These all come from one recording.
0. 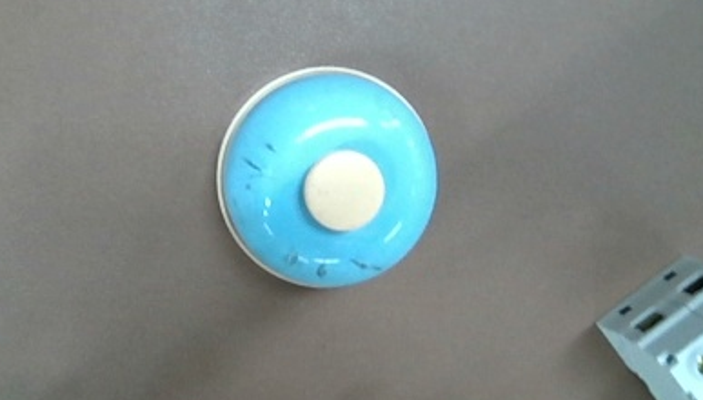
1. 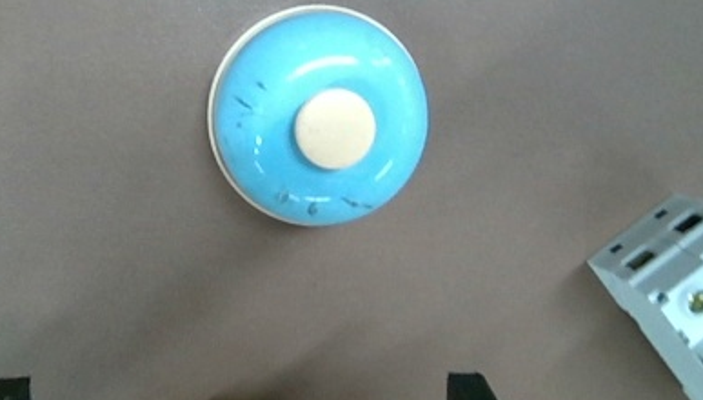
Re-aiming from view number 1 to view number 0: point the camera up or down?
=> up
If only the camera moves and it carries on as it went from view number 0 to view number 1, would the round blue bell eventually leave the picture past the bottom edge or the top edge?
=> the top edge
